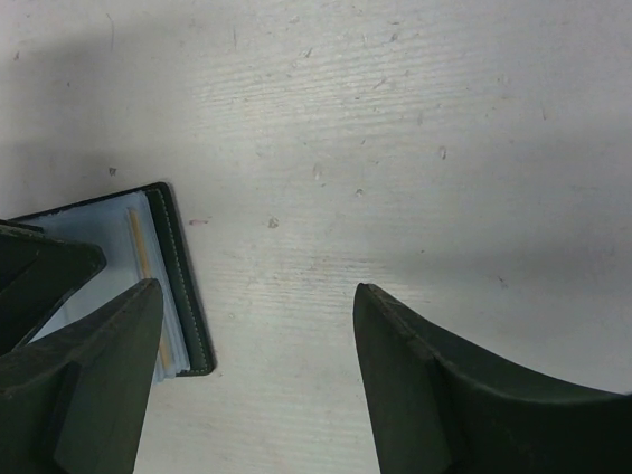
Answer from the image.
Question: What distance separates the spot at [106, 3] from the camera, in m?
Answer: 0.230 m

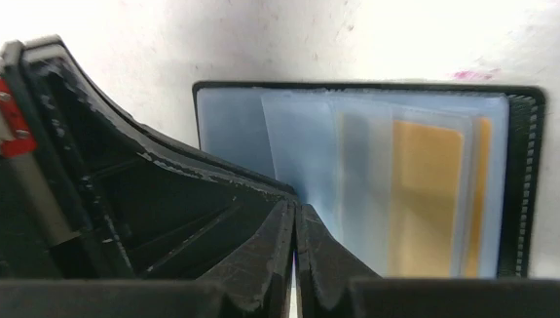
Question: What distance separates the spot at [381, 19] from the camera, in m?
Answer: 0.158 m

